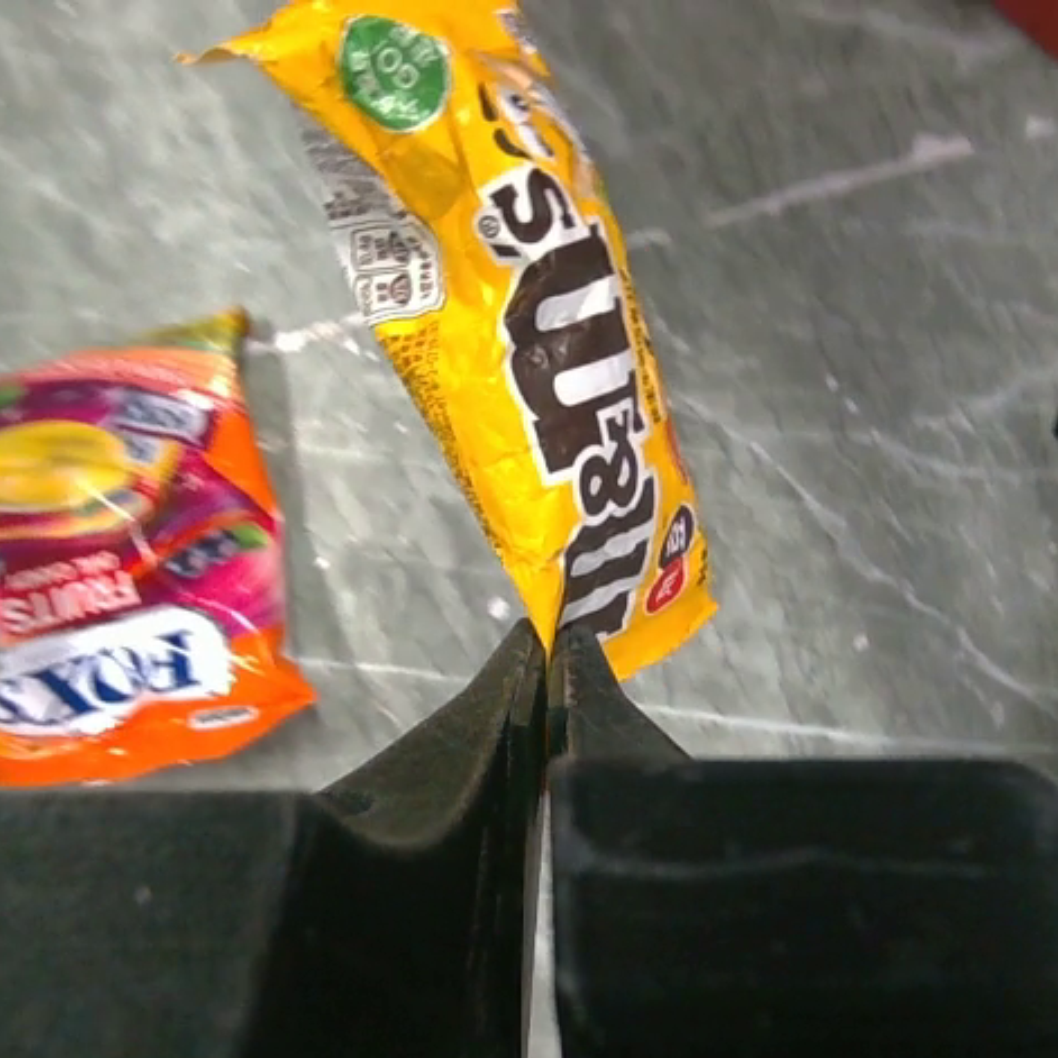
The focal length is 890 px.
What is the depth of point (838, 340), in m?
0.317
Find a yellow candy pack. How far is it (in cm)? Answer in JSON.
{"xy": [475, 230], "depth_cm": 12.1}
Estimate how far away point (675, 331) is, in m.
0.321
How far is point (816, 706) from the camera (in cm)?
31.6
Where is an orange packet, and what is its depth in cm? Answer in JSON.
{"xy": [95, 493], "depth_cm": 29.7}
